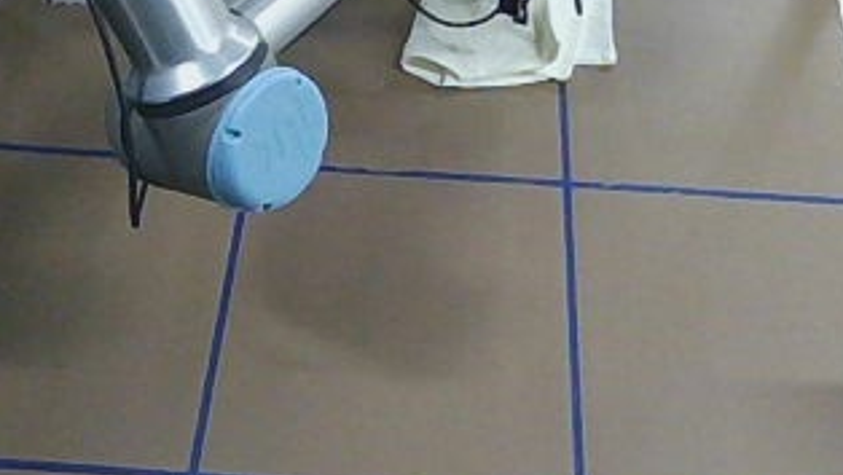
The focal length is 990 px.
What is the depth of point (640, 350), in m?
1.10
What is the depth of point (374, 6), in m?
1.41
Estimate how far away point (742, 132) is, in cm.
128.5
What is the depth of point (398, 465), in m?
1.03
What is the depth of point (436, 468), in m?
1.02
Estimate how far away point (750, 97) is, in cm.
131.4
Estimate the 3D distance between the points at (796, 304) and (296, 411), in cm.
58.1
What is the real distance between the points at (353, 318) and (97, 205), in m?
0.35
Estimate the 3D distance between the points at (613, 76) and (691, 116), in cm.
11.7
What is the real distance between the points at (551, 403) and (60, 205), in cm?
63.5
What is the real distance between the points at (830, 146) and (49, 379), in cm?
99.1
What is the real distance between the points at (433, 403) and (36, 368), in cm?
43.6
